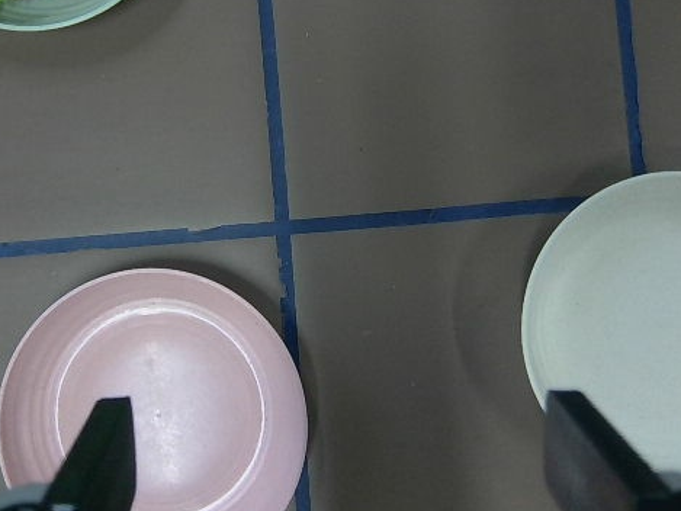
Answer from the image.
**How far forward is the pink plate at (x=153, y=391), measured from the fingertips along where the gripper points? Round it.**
29 centimetres forward.

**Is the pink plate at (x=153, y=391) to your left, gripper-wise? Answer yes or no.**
Yes

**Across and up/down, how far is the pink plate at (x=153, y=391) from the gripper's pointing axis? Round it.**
10 centimetres left / 13 centimetres down.

